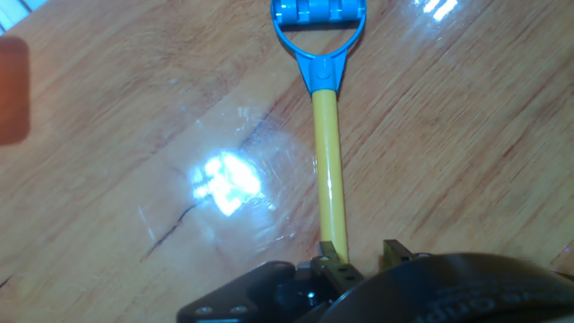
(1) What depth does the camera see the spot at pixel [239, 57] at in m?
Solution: 0.342
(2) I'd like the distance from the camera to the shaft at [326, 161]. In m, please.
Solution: 0.314
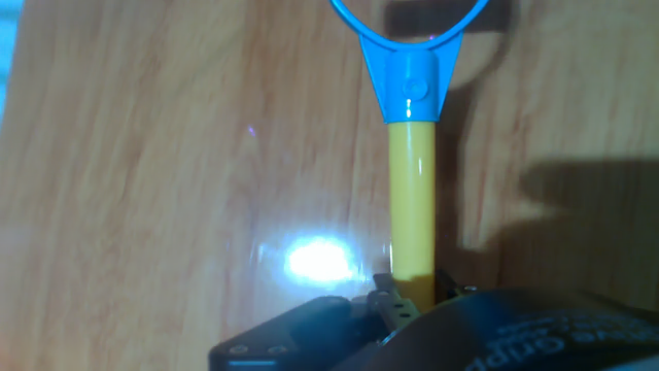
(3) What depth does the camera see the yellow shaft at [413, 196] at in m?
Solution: 0.173
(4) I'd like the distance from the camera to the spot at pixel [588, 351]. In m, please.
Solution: 0.077
